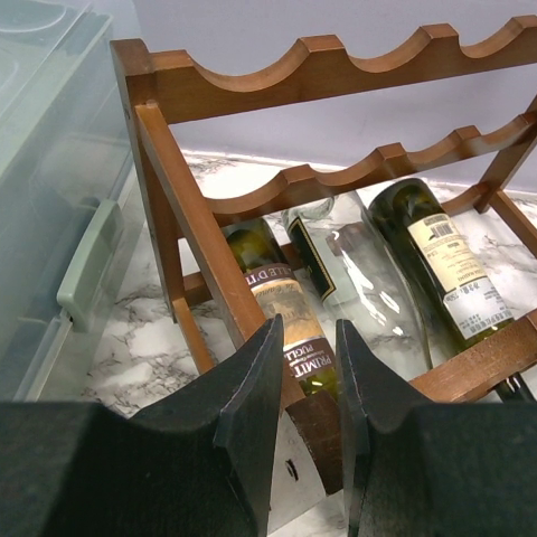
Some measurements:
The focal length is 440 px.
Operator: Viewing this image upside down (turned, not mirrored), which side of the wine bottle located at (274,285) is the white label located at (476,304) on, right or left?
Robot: left
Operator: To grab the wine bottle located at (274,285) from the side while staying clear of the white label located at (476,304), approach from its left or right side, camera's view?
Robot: left
